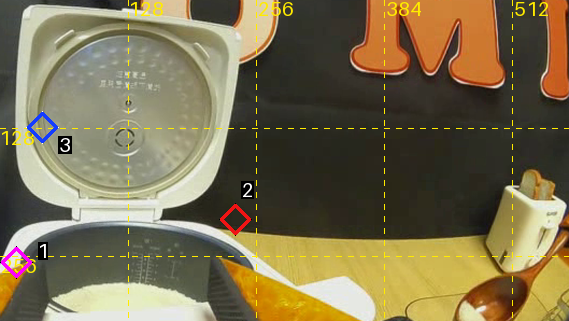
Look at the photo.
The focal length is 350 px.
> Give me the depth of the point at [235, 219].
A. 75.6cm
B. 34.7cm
A
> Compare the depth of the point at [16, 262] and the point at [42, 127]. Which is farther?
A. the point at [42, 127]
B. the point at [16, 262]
A
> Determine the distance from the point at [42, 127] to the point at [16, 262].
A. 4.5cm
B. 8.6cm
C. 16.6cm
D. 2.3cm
C
